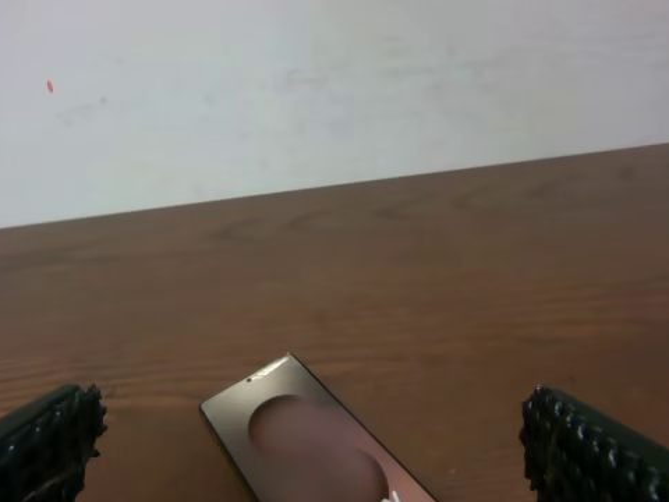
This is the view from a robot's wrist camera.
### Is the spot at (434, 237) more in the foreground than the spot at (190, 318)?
no

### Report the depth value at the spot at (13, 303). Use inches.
16.6

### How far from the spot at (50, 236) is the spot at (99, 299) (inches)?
7.2

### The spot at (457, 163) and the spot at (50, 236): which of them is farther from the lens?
spot at (457, 163)

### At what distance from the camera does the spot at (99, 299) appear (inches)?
16.6

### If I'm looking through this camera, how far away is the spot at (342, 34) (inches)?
21.3

